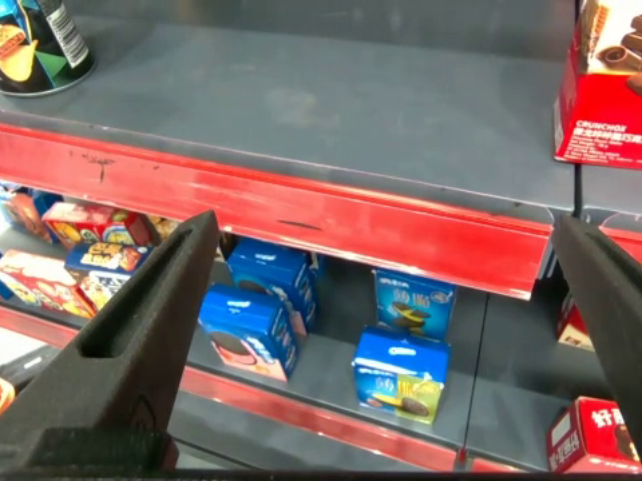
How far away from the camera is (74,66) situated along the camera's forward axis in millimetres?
315

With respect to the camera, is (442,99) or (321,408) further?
(321,408)

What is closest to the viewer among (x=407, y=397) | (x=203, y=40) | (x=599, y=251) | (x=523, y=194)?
(x=599, y=251)

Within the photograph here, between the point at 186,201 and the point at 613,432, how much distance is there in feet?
1.44

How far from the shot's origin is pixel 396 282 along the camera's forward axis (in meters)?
0.53

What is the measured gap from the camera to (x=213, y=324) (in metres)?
0.53

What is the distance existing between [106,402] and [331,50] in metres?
0.30

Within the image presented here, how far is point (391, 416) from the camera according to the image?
0.54 metres

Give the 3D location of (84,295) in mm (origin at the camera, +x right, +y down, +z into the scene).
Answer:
(-326, 77, 636)

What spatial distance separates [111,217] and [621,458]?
28.29 inches

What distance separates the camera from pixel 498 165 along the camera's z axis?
8.65 inches

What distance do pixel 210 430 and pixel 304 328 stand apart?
7.91 inches

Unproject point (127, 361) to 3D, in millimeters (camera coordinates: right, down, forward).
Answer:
(-32, 20, 76)

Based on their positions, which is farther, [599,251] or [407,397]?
[407,397]

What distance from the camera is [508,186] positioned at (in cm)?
20.8

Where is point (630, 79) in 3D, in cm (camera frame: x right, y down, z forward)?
(12.9, -6.7, 17.0)

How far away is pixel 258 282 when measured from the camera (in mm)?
532

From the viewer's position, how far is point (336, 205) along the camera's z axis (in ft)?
0.77

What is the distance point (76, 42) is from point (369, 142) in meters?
0.22

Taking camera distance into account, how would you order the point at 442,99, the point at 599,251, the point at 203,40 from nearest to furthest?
the point at 599,251 < the point at 442,99 < the point at 203,40

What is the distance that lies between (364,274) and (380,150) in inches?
17.44

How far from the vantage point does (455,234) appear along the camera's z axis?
0.702 ft

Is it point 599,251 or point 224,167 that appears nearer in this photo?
point 599,251
